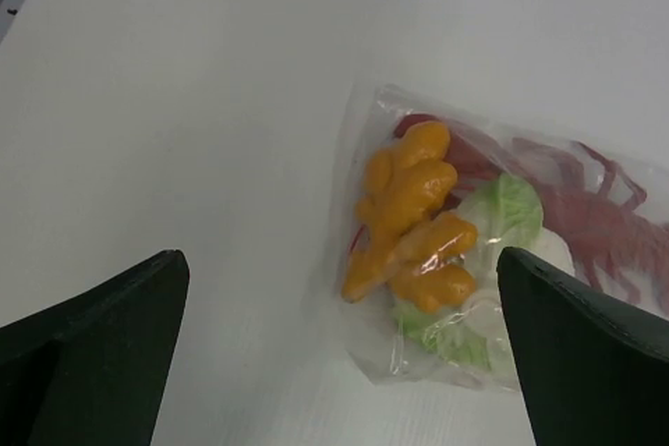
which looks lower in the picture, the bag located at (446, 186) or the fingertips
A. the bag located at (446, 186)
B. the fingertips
B. the fingertips

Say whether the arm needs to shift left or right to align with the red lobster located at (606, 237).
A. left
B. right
B. right

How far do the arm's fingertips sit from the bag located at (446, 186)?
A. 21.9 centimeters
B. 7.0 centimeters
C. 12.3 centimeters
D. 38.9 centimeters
A. 21.9 centimeters

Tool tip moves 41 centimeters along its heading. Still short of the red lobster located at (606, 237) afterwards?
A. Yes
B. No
B. No

